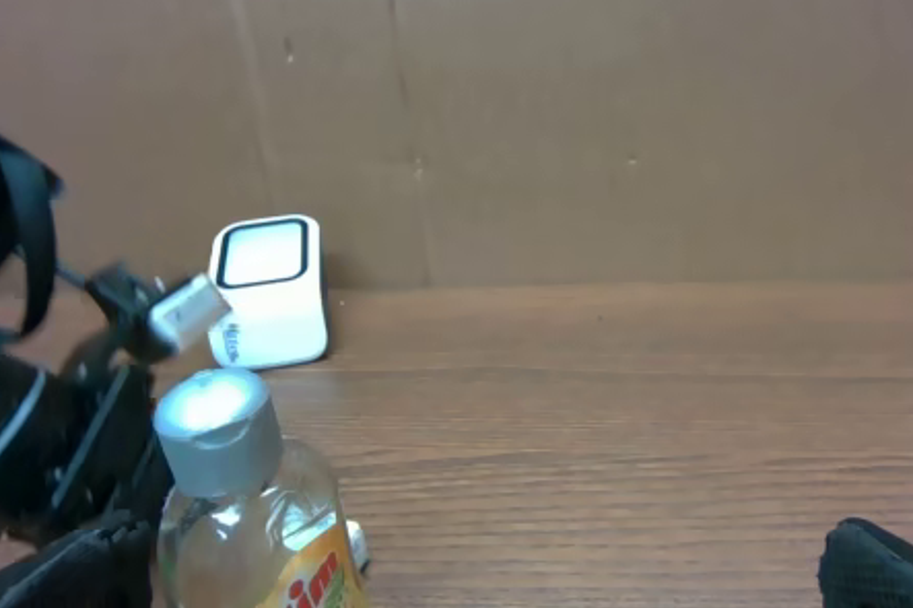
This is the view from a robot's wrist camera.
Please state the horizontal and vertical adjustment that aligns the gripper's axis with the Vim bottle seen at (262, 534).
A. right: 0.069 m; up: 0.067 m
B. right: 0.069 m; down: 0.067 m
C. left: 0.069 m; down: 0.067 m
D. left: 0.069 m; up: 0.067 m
C
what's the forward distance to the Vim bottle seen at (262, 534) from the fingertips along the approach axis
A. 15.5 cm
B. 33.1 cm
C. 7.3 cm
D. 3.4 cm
C
